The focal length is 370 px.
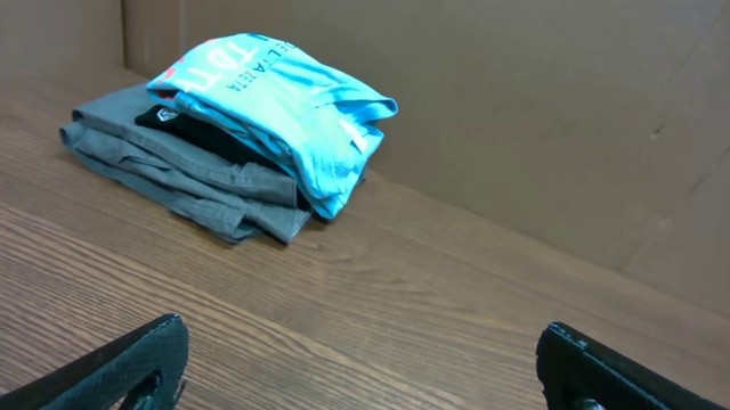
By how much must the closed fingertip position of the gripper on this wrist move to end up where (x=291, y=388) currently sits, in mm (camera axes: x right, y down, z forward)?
(-52, 95, 164)

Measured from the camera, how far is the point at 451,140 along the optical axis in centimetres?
57.3

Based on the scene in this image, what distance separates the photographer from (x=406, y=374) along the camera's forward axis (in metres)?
0.303

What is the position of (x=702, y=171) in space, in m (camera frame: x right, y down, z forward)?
(0.477, -0.049, 0.521)

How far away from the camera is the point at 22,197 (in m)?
0.322

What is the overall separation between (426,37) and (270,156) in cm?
29.1

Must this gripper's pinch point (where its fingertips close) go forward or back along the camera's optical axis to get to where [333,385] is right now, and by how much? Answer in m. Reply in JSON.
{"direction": "forward", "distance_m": 0.177}

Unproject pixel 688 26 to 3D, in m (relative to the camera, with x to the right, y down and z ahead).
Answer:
(0.395, -0.221, 0.451)

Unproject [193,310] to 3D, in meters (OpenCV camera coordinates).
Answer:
(-0.135, 0.081, 0.286)

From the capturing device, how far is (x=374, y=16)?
516 mm

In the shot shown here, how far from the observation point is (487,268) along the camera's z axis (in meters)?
0.485

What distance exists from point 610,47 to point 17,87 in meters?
0.767

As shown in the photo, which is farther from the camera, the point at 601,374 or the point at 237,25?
the point at 237,25

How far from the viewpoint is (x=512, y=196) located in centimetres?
59.3

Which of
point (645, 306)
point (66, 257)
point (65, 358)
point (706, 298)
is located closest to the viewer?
point (65, 358)

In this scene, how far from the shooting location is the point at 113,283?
0.283 meters

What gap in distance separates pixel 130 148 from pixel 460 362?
1.221ft

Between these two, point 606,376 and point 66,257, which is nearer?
point 606,376

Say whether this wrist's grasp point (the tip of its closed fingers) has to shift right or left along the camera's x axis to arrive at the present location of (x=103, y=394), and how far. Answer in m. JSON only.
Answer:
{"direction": "left", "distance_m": 0.047}

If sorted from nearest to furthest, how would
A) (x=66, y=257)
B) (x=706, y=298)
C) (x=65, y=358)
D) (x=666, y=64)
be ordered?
(x=65, y=358) → (x=66, y=257) → (x=666, y=64) → (x=706, y=298)

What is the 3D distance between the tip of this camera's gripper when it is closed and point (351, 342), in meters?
0.231

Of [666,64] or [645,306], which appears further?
[645,306]

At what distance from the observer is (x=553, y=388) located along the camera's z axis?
0.089 m

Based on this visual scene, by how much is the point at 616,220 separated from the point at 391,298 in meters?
0.425

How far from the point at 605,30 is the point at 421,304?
0.420 m

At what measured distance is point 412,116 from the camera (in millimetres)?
569

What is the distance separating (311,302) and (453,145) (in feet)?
1.159
